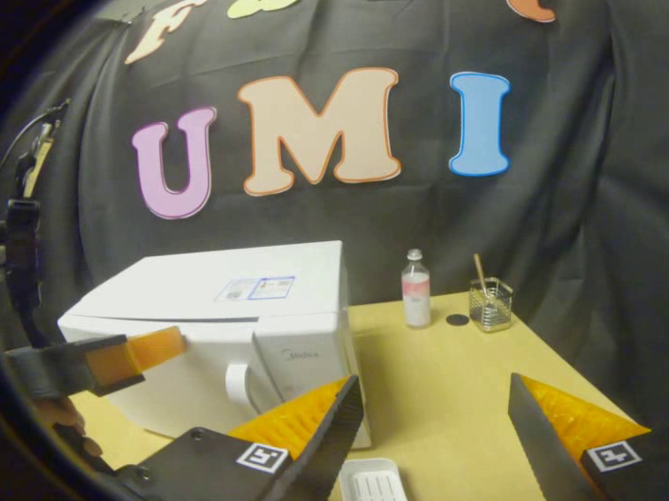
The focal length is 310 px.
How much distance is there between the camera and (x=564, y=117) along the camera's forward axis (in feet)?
1.751

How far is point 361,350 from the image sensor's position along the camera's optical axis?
597 millimetres

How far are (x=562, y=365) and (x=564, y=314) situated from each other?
465 millimetres

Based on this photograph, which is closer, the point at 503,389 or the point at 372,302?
the point at 503,389

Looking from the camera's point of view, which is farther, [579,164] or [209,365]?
[579,164]

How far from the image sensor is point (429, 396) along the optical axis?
43.0 centimetres

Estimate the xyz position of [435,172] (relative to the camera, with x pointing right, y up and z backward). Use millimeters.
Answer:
(225, 208, -654)

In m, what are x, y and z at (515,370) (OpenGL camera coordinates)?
(0.310, -0.253, -0.437)

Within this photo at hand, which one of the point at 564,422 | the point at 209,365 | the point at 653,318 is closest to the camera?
the point at 564,422

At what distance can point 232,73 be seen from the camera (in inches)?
23.36

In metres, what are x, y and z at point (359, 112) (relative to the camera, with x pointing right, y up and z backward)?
(0.032, 0.346, -0.611)

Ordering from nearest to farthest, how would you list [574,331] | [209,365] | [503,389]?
[209,365] < [503,389] < [574,331]

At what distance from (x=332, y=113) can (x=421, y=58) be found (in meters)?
0.254

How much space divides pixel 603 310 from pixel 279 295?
3.168 ft

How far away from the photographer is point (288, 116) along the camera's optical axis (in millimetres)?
621

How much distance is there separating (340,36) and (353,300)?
75.4 cm

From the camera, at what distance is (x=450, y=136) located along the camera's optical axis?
0.615 metres

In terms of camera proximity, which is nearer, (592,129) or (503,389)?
(503,389)

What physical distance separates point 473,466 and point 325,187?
65.7 cm

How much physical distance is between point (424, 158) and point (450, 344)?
18.56 inches

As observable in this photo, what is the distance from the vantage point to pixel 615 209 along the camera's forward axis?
0.558 metres

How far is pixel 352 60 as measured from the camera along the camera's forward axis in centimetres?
56.7

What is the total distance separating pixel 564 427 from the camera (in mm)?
65
